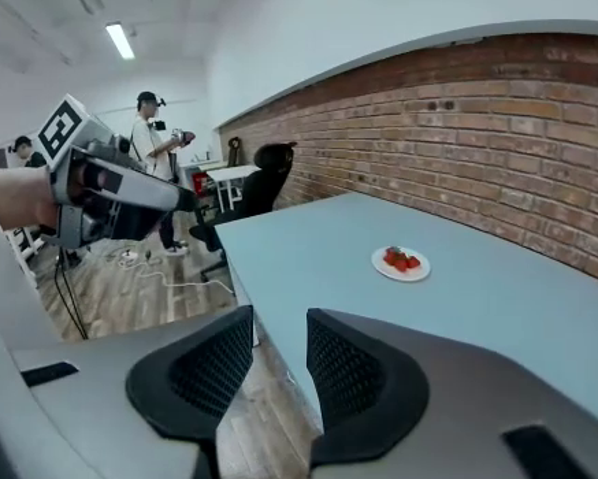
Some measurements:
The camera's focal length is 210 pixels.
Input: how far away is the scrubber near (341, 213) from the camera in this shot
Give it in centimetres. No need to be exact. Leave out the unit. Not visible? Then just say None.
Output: None
Input: Depth reading at the spot at pixel (401, 134), in centimetres? No need to be exact. Leave out the unit.
Output: 77
Input: How far away from the viewer does the spot at pixel (334, 262) sit, in centimetres? No need to be exact. Leave out the unit.
Output: 56
Input: Measure how far the spot at pixel (215, 381) and the plate near (401, 262) are from each other. Give it in centimetres. No need to be exact. Leave out the unit. Not visible? Then just say None.
Output: 51
